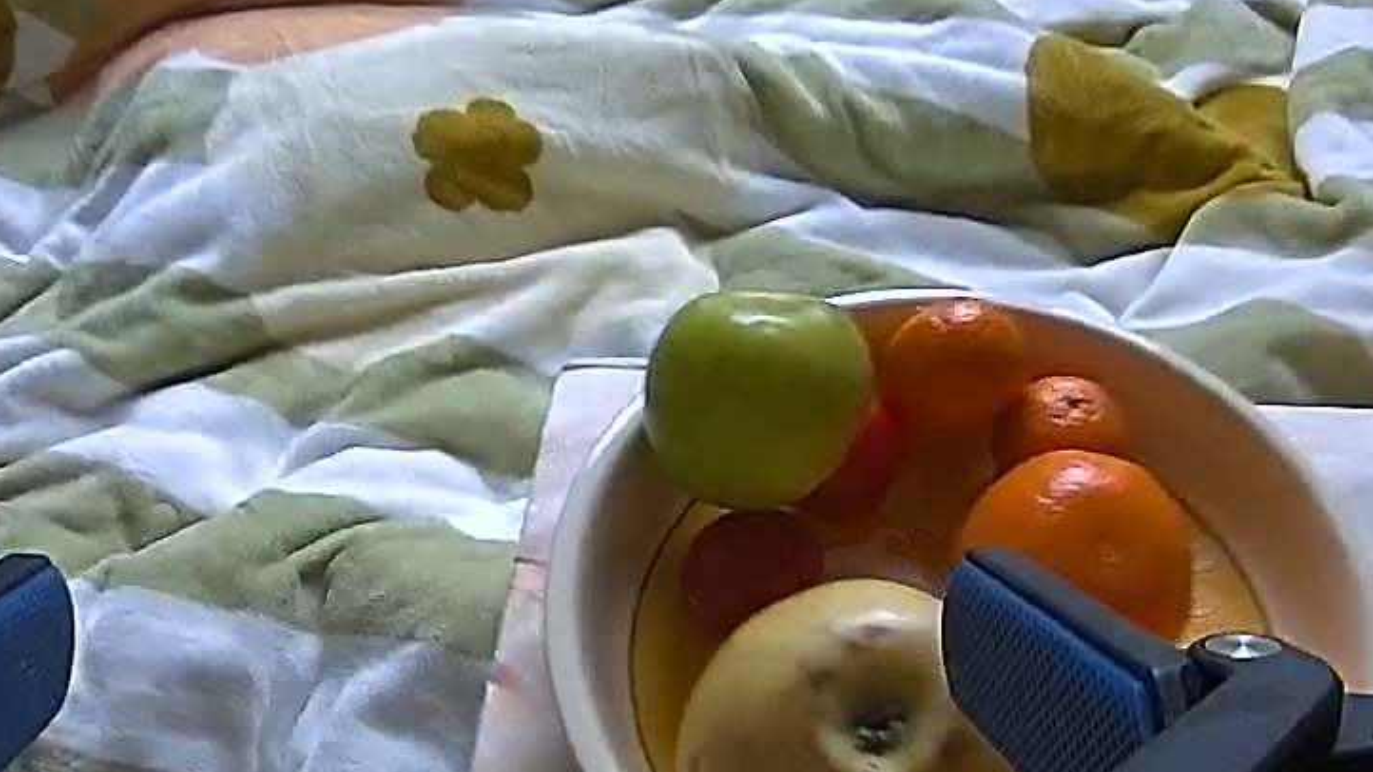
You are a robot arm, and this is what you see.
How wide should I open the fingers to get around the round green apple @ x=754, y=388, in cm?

around 4.7 centimeters

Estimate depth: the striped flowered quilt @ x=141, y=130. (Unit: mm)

around 728 millimeters

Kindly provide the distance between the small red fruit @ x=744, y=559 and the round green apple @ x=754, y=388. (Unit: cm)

around 4.0 centimeters

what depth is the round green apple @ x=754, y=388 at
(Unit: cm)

around 28.9 centimeters

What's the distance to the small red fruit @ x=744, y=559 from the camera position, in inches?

around 11.8 inches

